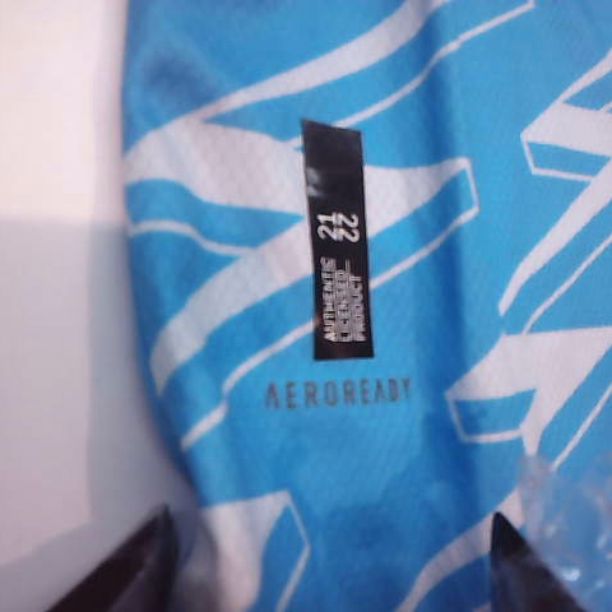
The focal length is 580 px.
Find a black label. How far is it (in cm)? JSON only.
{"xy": [333, 149], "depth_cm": 12.2}
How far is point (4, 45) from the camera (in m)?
0.089
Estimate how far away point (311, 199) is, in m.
0.119
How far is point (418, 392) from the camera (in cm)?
13.1
